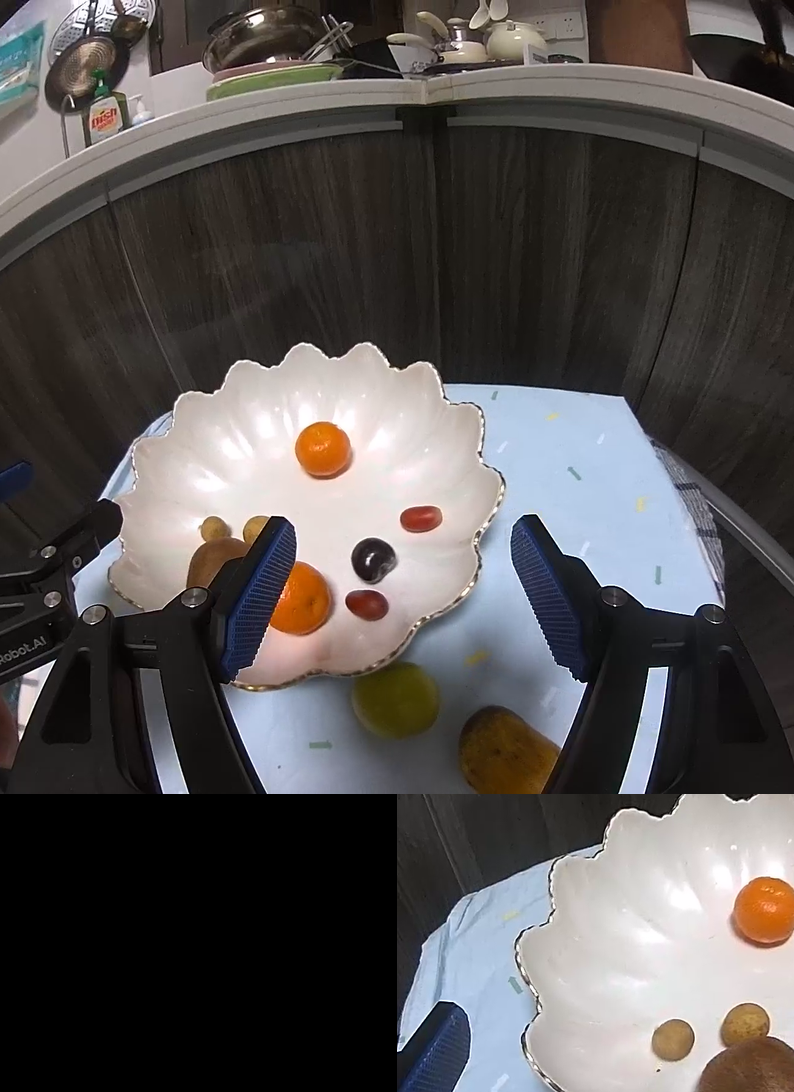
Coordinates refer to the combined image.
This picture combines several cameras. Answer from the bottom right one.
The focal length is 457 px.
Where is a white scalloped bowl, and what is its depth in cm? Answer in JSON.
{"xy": [640, 943], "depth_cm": 29.7}
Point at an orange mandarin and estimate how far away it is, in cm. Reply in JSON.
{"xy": [766, 909], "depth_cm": 27.9}
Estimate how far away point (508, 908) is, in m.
0.346
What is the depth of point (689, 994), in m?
0.278
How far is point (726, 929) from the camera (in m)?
0.309
